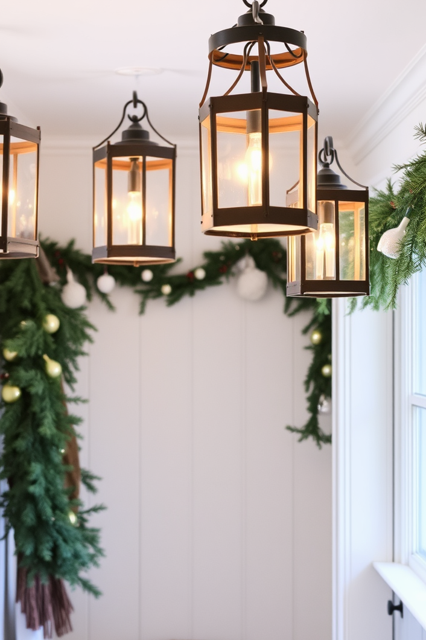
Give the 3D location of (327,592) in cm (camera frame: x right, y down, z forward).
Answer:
(52, 123, 388)

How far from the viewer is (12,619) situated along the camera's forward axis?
142 inches

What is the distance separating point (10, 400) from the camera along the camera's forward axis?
10.6 ft

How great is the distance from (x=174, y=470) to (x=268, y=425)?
0.47 metres

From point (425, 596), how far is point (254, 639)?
1.23 metres

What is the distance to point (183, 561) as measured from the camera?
3883mm

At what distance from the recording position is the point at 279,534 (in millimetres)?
3884

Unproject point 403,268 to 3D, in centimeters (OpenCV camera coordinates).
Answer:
(44, -12, 198)

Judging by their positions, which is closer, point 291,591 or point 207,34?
point 207,34

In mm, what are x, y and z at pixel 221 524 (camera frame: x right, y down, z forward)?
(40, 925, 3885)

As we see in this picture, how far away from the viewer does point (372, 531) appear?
3.39 metres

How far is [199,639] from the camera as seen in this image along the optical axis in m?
3.88

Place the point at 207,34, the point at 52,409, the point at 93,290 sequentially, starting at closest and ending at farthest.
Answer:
1. the point at 207,34
2. the point at 52,409
3. the point at 93,290

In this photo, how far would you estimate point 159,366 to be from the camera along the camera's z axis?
3.88 meters

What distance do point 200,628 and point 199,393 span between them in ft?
3.48

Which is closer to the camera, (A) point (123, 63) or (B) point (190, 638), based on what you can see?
(A) point (123, 63)

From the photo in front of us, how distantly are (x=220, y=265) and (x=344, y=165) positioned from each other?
70 centimetres

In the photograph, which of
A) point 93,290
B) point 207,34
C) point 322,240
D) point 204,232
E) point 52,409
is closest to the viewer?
point 204,232

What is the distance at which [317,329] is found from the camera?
378cm

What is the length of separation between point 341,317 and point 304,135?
2.18m

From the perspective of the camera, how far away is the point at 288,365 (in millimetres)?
3898

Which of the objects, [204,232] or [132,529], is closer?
[204,232]

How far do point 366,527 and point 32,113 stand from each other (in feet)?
6.81
